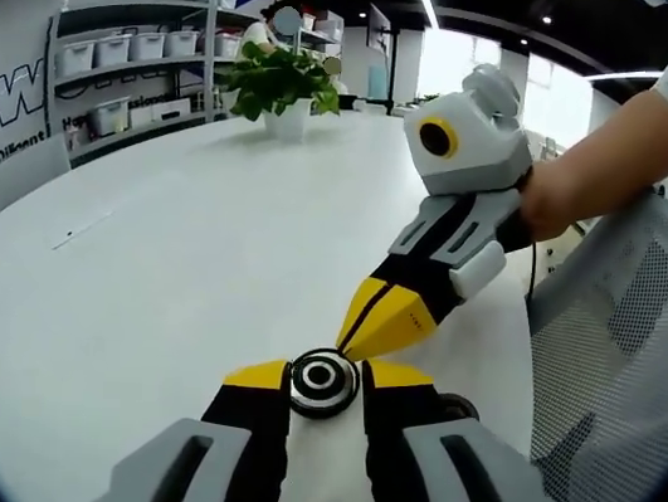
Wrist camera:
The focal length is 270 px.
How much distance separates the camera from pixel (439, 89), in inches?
158.1 inches
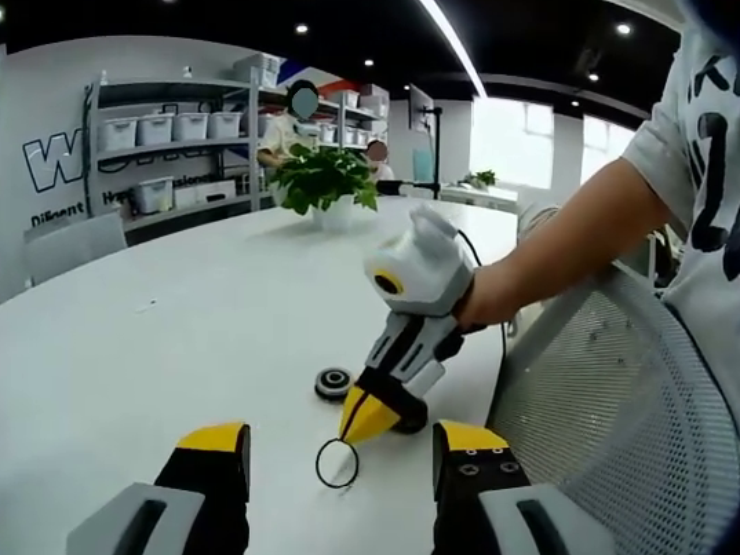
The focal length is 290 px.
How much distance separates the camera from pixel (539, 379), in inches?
11.4 inches
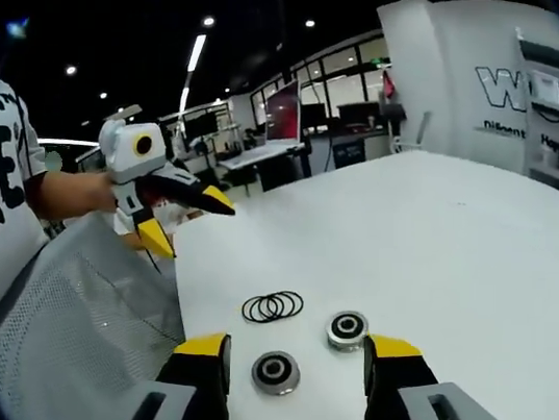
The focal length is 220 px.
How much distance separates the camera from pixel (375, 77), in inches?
113.8 inches
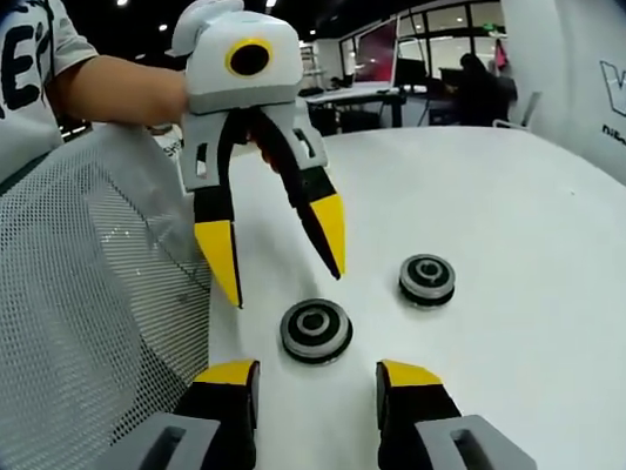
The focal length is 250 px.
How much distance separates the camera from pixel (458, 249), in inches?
8.0 inches
